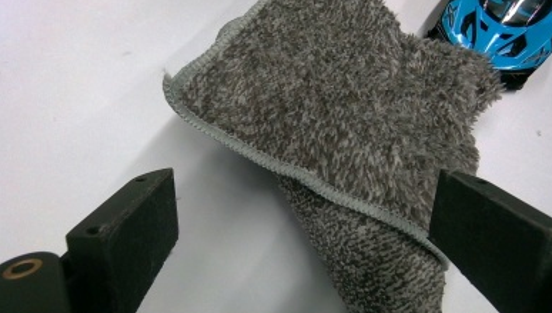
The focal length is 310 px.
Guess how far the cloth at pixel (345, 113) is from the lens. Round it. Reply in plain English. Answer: Approximately 5 in.
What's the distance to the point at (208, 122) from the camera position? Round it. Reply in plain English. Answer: 5 in from the camera.
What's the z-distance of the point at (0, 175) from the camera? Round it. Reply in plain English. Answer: It's roughly 6 in from the lens.
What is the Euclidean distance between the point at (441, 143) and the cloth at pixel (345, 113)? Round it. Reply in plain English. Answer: About 2 in, straight-line.
